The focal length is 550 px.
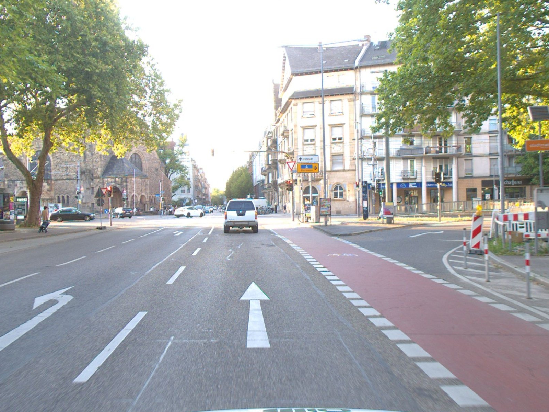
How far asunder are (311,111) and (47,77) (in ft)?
182

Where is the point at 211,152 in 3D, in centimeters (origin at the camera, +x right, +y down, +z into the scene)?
(-525, -427, 4616)

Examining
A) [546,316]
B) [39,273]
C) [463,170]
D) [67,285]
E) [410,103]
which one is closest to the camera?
[546,316]

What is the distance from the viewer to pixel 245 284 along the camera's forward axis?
1018cm

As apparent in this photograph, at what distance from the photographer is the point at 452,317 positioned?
24.2 ft

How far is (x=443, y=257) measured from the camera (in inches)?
587

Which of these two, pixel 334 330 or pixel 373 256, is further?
pixel 373 256

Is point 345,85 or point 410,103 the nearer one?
point 410,103

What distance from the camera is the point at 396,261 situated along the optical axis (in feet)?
46.2

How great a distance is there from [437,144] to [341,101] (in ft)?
45.1

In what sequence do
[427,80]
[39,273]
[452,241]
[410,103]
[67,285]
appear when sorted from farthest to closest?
[427,80] → [410,103] → [452,241] → [39,273] → [67,285]

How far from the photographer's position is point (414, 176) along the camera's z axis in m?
71.7

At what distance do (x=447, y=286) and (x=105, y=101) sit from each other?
95.8 ft

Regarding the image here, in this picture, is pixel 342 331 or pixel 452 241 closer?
pixel 342 331

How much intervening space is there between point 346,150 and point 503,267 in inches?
2438

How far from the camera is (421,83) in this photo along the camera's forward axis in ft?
88.7

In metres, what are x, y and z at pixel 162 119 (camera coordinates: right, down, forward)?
(-8.76, -6.44, 43.38)

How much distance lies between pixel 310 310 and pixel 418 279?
12.4ft

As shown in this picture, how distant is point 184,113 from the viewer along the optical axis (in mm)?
44591

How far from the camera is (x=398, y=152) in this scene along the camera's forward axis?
7192cm

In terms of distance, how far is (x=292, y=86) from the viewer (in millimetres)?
78901

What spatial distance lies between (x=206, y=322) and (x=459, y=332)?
10.2ft

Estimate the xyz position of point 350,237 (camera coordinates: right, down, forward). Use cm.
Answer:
(314, 123, 2277)
